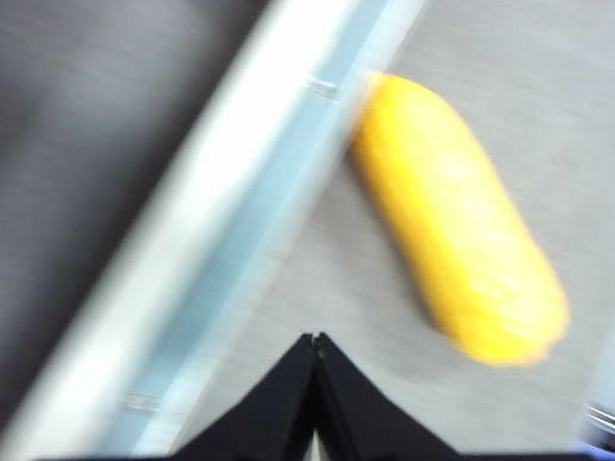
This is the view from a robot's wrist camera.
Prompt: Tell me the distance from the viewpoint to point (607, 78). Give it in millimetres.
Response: Estimated at 288 mm.

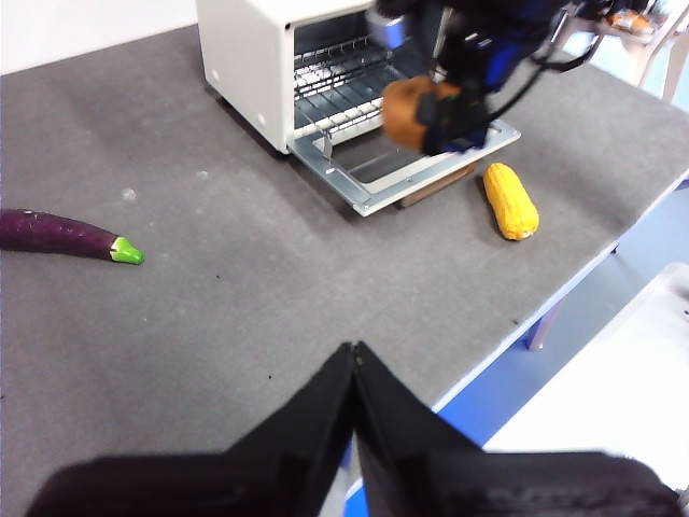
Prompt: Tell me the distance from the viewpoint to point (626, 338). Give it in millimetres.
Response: Estimated at 531 mm.

